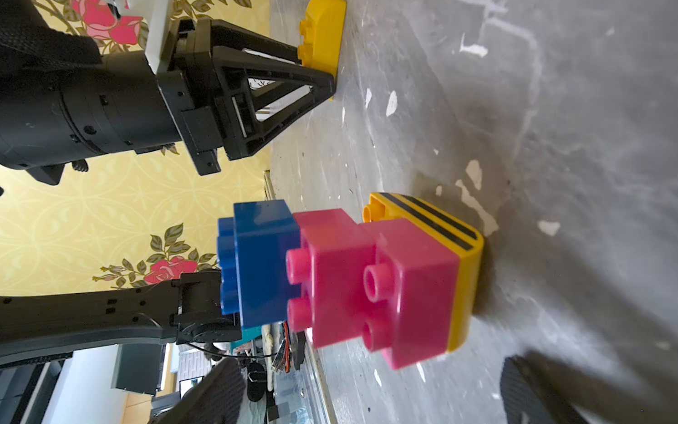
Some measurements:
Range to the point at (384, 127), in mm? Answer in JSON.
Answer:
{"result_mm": 159}
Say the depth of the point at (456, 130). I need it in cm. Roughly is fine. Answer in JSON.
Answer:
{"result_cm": 11}
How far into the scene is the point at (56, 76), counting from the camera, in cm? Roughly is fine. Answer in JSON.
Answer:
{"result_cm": 17}
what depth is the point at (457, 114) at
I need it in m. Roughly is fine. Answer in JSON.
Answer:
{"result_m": 0.11}
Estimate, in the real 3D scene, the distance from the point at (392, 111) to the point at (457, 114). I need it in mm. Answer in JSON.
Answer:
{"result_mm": 49}
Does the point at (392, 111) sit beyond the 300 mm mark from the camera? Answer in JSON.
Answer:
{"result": false}
